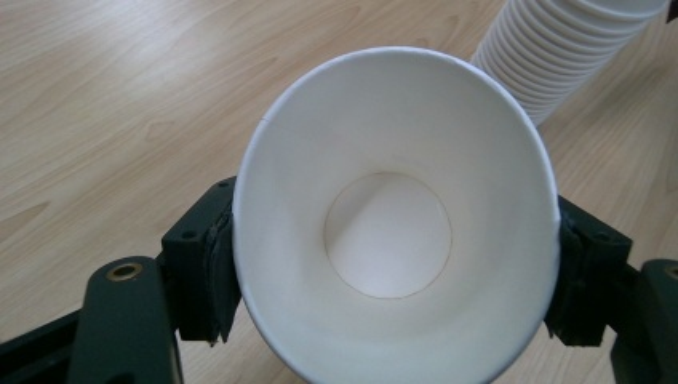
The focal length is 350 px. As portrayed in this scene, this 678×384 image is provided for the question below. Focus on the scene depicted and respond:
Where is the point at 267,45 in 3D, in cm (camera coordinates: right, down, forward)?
(-5.6, -11.5, 27.1)

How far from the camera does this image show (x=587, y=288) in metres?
0.071

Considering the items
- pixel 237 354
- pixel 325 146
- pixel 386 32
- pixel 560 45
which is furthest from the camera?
pixel 386 32

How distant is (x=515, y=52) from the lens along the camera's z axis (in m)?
0.214

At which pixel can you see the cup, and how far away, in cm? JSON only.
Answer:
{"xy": [395, 223], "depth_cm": 12.2}

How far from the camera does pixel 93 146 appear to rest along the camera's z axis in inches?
8.44

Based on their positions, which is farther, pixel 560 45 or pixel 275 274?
pixel 560 45

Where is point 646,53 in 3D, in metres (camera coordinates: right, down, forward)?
(0.299, -0.135, 0.336)

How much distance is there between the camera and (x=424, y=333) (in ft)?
0.290

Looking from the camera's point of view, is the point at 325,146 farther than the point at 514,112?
Yes

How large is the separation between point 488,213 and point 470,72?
3.8cm

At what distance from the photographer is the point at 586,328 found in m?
0.074

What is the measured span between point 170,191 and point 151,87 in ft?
0.275

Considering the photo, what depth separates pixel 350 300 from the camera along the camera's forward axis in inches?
4.16

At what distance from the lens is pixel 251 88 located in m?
0.251

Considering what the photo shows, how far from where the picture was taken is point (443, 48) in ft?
0.979

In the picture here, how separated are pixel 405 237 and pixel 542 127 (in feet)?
0.716

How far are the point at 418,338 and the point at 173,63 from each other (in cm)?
25.2
